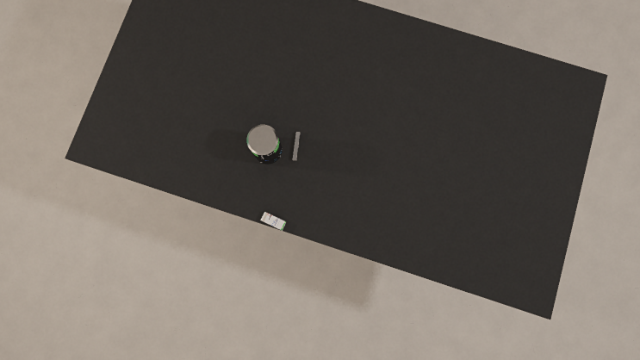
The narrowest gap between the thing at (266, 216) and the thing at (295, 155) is 133 mm.
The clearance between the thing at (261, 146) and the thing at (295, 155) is 27 mm.
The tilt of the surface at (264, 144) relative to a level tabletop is 0°.
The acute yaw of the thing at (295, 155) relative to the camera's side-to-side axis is 83°.
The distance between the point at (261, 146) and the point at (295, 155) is 128 mm.
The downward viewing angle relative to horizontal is 82°.
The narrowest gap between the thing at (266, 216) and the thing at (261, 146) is 109 mm.
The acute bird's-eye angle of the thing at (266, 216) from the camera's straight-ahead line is 65°.
